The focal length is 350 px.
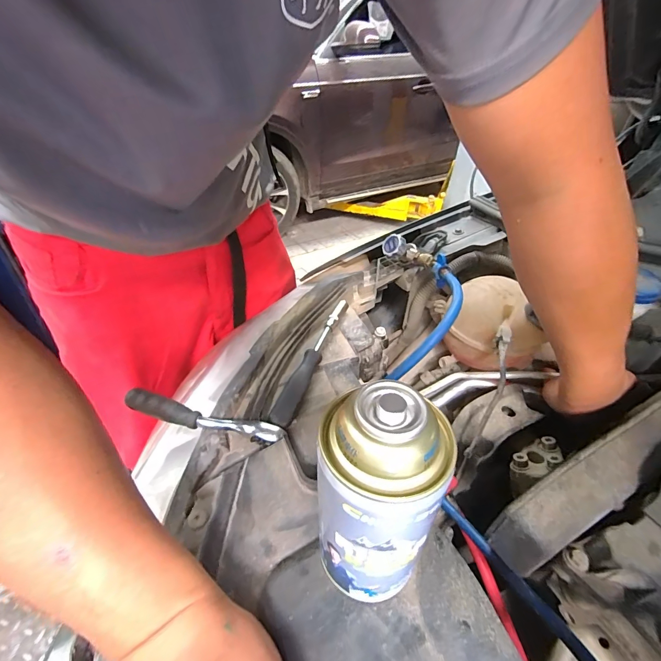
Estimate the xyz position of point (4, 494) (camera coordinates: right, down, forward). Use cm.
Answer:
(-15.0, 7.6, 16.3)

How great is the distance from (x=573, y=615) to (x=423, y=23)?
435mm

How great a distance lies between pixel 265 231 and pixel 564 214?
1.311ft

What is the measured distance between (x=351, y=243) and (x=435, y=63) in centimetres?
250.4

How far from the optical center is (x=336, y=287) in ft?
1.587

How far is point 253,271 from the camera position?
531 millimetres

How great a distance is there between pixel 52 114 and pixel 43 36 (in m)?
0.038

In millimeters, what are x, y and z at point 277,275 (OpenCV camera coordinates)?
(-87, -92, 589)

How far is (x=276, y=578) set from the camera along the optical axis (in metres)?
0.230

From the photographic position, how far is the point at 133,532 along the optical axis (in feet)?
0.611

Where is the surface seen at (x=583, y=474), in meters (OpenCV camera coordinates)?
(0.199, 0.113, 0.277)

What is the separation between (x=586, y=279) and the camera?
261 millimetres

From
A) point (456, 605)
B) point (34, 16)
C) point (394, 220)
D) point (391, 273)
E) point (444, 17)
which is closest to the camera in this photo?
point (34, 16)

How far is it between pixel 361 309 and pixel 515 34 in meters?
0.325

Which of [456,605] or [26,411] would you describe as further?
[456,605]

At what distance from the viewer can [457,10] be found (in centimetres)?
18.6

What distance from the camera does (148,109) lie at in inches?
7.45

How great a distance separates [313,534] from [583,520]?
0.656ft

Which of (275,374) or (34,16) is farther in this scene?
(275,374)

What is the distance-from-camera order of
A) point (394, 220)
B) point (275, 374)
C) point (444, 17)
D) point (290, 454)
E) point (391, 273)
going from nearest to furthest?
point (444, 17) < point (290, 454) < point (275, 374) < point (391, 273) < point (394, 220)

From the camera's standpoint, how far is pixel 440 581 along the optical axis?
220 mm

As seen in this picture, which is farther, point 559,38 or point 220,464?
point 220,464

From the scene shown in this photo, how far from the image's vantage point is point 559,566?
0.913ft
